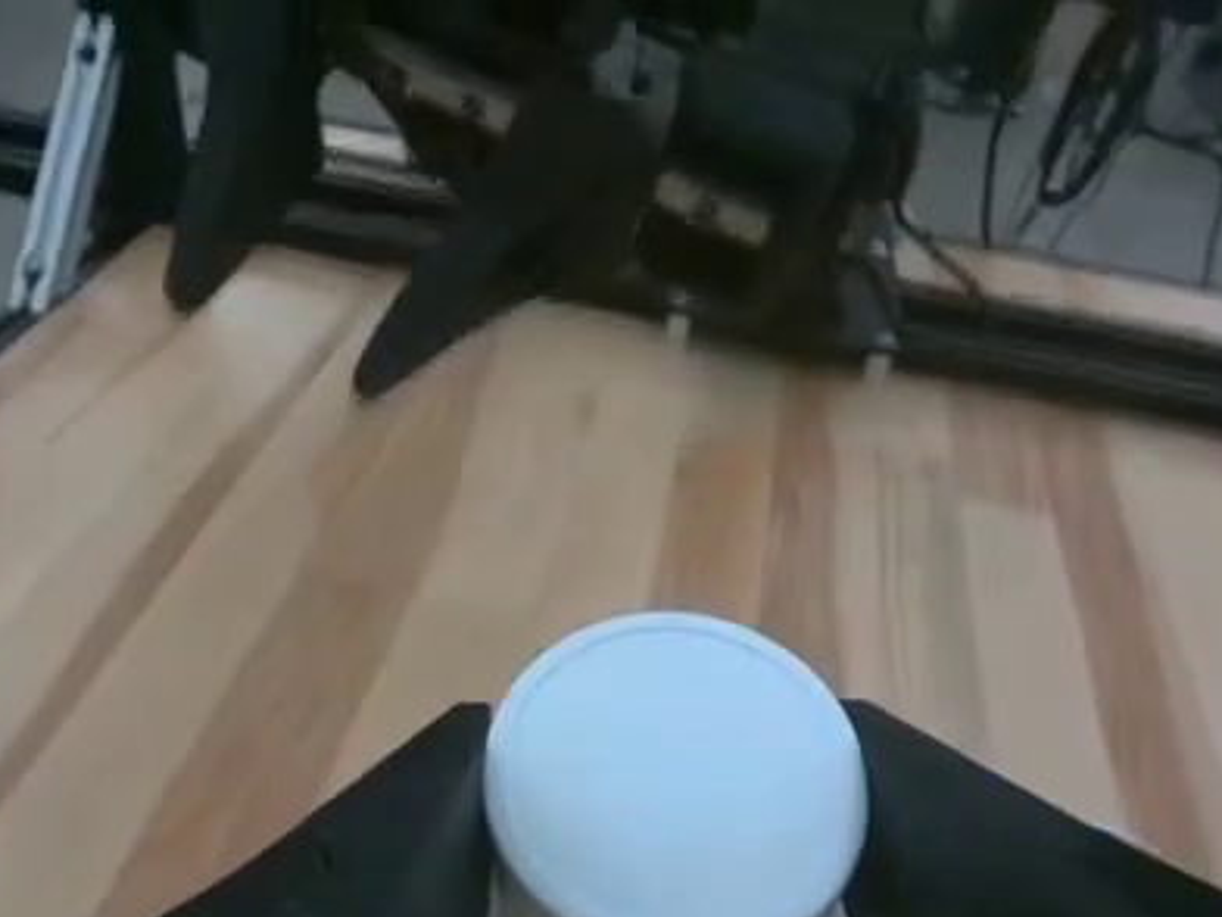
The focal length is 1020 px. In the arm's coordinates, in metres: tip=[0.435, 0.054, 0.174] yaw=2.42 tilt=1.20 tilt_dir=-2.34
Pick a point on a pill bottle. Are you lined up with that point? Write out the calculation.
Pill bottle: pixel (674, 775)
Where the gripper would land if lowered vertically: (660, 741)
Offset right in the image ~ -0.002 m
Offset up in the image ~ -0.013 m
Image right, in the arm's axes = (cos(yaw), sin(yaw)) = (cos(2.42), sin(2.42)) = (-0.751, 0.661)
Image up, in the arm's axes = (-sin(yaw), cos(yaw)) = (-0.661, -0.751)
Move = offset right * image right + offset up * image up = -0.002 * (-0.751, 0.661) + (-0.013) * (-0.661, -0.751) = (0.010, 0.008) m
Target = tip + move = (0.435, 0.054) + (0.010, 0.008) = (0.445, 0.062) m
Length of the move = sqrt(0.010**2 + 0.008**2) = 0.013 m
Lined up (within 0.02 m)? 0.013 < 0.02, so yes
